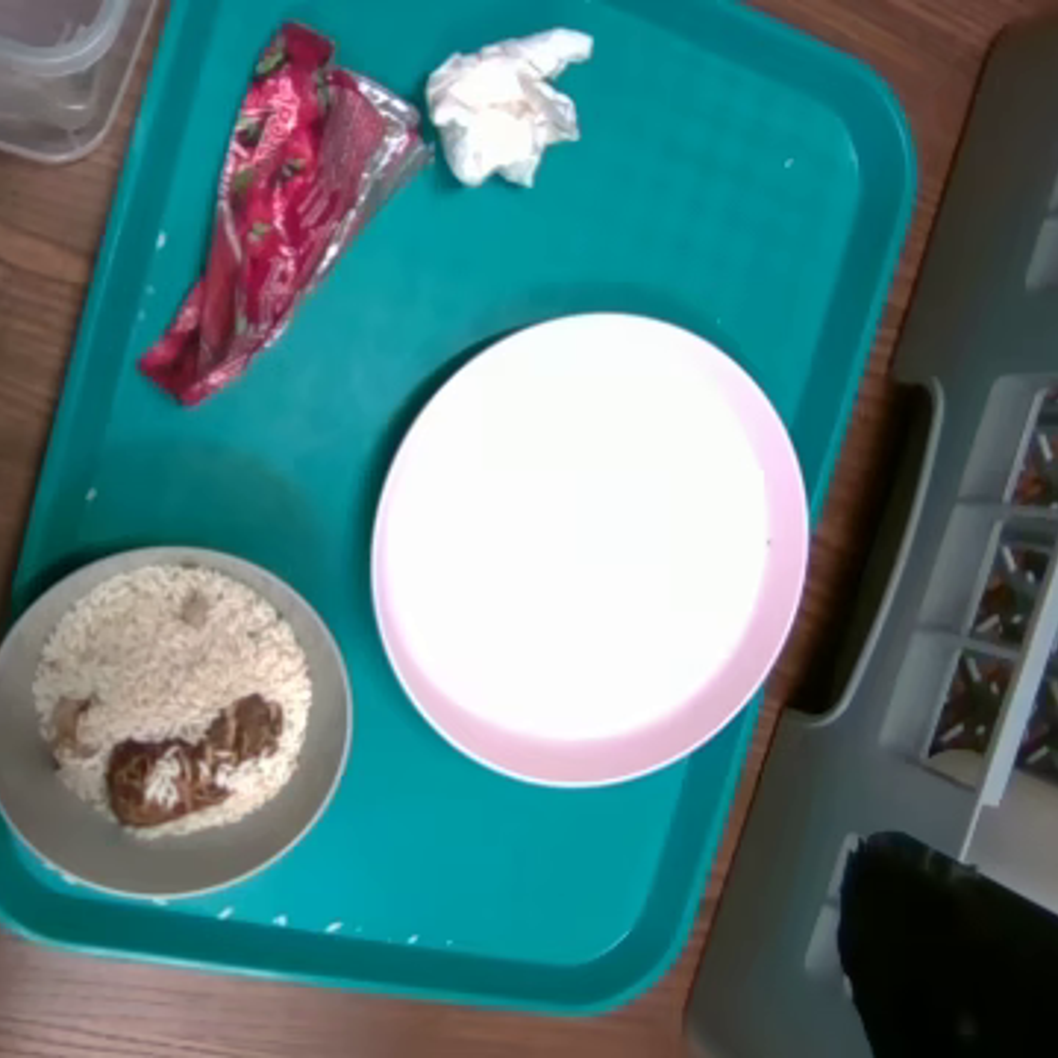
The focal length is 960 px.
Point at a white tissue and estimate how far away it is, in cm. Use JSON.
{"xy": [501, 116], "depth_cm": 33.8}
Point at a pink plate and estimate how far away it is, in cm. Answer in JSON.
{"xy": [595, 495], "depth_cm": 38.7}
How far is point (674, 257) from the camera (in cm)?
38.9
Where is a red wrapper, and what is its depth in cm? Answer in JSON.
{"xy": [324, 151], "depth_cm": 33.0}
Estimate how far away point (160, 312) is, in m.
0.340
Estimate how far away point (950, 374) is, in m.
0.388
